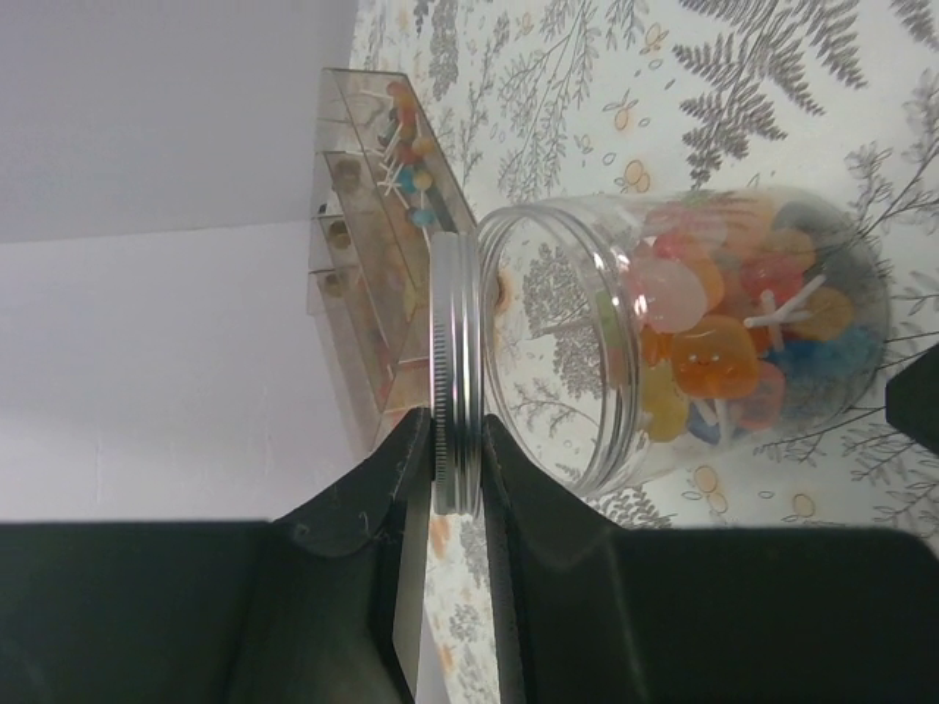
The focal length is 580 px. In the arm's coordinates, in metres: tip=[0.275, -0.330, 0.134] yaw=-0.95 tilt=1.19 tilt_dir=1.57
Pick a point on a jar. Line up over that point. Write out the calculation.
Jar: at (643, 336)
Spot straight below the gripper: (767, 363)
Offset right in the image ≈ 0.022 m (measured parallel to the ground, though from here the point appears left of the landing spot)
Offset up in the image ≈ 0.025 m
Image right, in the arm's axes = (cos(yaw), sin(yaw)) = (cos(-0.95), sin(-0.95)) = (0.582, -0.813)
Image up, in the arm's axes = (-sin(yaw), cos(yaw)) = (0.813, 0.582)
Move = offset right * image right + offset up * image up = 0.022 * (0.582, -0.813) + 0.025 * (0.813, 0.582) = (0.033, -0.003) m
Goal = tip + move = (0.275, -0.330) + (0.033, -0.003) = (0.308, -0.333) m
Length of the move = sqrt(0.033^2 + (-0.003)^2) = 0.033 m
Lined up already (within 0.02 m)? 0.033 >= 0.02, so no
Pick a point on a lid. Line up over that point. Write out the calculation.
Lid: at (455, 260)
Spot straight below the gripper: (767, 363)
Offset right in the image ≈ -0.002 m
Offset up in the image ≈ 0.042 m
Image right, in the arm's axes = (cos(yaw), sin(yaw)) = (cos(-0.95), sin(-0.95)) = (0.582, -0.813)
Image up, in the arm's axes = (-sin(yaw), cos(yaw)) = (0.813, 0.582)
Move = offset right * image right + offset up * image up = -0.002 * (0.582, -0.813) + 0.042 * (0.813, 0.582) = (0.033, 0.026) m
Goal = tip + move = (0.275, -0.330) + (0.033, 0.026) = (0.308, -0.304) m
Length of the move = sqrt(0.033^2 + 0.026^2) = 0.042 m
Lined up already (within 0.02 m)? 0.042 >= 0.02, so no
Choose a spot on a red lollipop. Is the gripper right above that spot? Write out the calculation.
Red lollipop: at (768, 272)
Spot straight below the gripper: (767, 363)
Offset right in the image ≈ 0.025 m
Offset up in the image ≈ 0.039 m
Image right, in the arm's axes = (cos(yaw), sin(yaw)) = (cos(-0.95), sin(-0.95)) = (0.582, -0.813)
Image up, in the arm's axes = (-sin(yaw), cos(yaw)) = (0.813, 0.582)
Move = offset right * image right + offset up * image up = 0.025 * (0.582, -0.813) + 0.039 * (0.813, 0.582) = (0.046, 0.002) m
Goal = tip + move = (0.275, -0.330) + (0.046, 0.002) = (0.321, -0.328) m
Length of the move = sqrt(0.046^2 + 0.002^2) = 0.046 m
Lined up (within 0.02 m)? 0.046 >= 0.02, so no
